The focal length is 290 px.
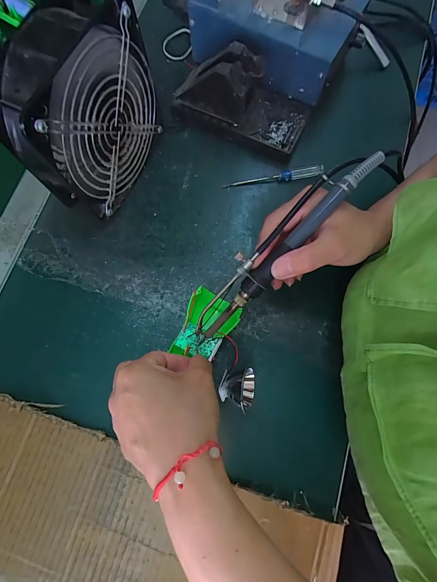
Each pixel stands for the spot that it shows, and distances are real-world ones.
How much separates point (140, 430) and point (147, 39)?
1.726 ft

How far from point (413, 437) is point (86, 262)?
338 millimetres

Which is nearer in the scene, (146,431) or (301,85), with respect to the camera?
(146,431)

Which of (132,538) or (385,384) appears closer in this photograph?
(385,384)

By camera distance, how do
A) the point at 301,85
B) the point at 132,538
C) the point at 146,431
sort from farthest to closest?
the point at 301,85
the point at 132,538
the point at 146,431

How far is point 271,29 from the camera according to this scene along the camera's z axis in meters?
0.325

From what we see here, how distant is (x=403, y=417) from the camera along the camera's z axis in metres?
0.183

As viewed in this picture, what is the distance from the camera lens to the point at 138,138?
12.72 inches

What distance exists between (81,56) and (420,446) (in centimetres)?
35.8

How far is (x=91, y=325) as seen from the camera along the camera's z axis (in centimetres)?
31.5

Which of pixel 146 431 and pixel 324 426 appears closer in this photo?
pixel 146 431

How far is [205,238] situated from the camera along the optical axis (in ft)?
1.098

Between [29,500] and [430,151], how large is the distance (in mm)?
1769

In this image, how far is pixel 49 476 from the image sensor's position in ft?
0.895

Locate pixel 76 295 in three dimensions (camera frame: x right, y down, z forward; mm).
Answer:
(-160, 5, 323)

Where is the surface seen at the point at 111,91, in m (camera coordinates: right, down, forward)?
(-0.098, -0.182, 0.261)

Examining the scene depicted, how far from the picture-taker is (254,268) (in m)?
0.248

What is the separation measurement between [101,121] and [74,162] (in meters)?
0.047

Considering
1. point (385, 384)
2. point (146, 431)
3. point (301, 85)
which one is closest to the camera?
point (146, 431)

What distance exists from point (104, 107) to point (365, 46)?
0.334 m

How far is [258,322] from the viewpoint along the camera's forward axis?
0.311 m

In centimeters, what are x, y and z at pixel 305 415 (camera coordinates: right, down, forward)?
(8.7, 12.4, 28.7)

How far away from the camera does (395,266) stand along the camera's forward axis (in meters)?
0.220
